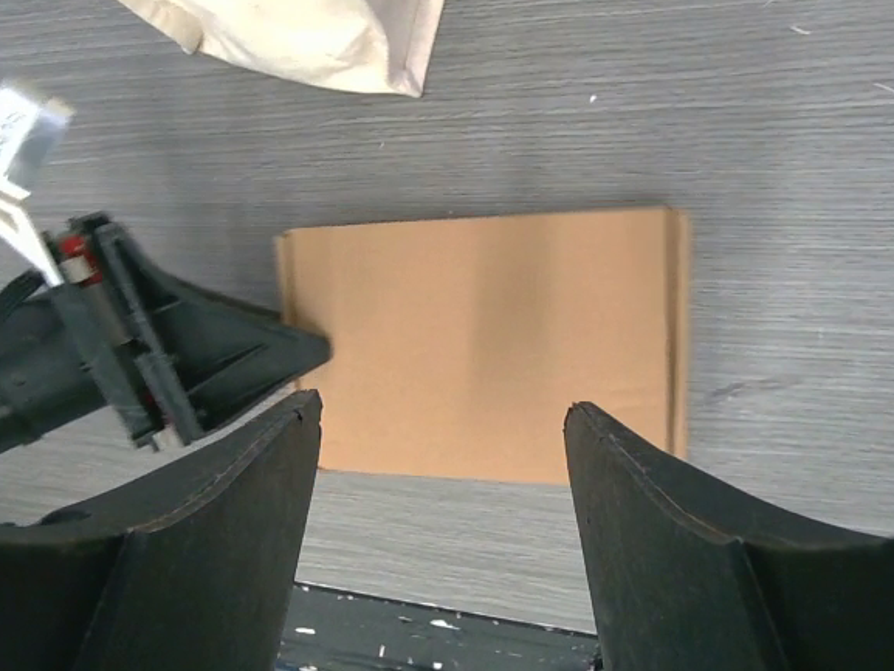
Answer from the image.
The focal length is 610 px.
**Question:** Give me the fingertip distance to the cardboard @ <471, 327>. (in cm)
**Answer:** 16.2 cm

